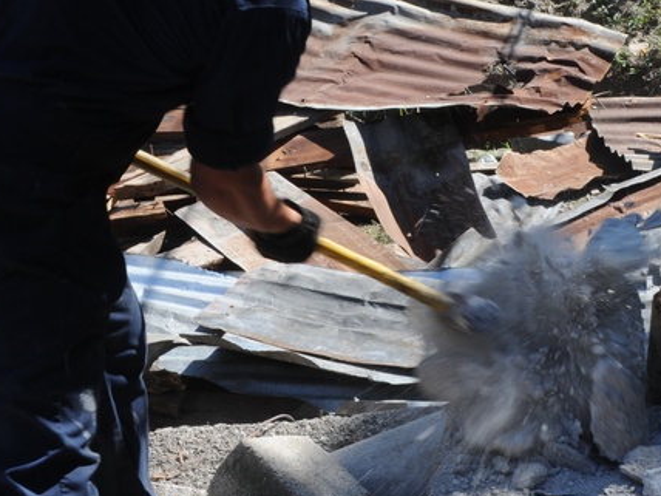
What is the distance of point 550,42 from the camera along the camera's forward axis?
715 centimetres

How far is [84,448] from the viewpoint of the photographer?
2.99 m

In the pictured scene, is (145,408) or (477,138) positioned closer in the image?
(145,408)

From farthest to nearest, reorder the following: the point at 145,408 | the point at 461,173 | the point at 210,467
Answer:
1. the point at 461,173
2. the point at 210,467
3. the point at 145,408

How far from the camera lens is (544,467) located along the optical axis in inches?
128

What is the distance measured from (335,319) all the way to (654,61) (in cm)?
472

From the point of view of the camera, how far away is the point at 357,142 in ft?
21.4

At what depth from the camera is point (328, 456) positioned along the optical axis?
3937 millimetres

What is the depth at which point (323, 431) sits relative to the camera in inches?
172

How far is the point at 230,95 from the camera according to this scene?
104 inches

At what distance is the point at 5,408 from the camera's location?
287 cm

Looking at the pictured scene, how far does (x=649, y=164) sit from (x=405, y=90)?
1.38m

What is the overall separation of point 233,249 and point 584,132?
254cm

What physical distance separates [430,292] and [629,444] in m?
0.66

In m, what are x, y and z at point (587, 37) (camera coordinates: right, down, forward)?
(1.50, -1.23, 7.23)

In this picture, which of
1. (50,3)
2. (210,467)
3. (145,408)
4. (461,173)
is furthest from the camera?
(461,173)

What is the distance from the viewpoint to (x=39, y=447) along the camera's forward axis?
2902 millimetres

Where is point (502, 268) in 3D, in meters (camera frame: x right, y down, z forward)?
(0.49, 0.06, 3.58)

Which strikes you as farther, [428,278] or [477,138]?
[477,138]

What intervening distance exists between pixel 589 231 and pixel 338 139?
1.59 m

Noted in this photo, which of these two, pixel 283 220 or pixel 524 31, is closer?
pixel 283 220

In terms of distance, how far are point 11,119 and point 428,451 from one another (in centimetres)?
178

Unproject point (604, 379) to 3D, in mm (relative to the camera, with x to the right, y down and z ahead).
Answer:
(725, 345, 3331)
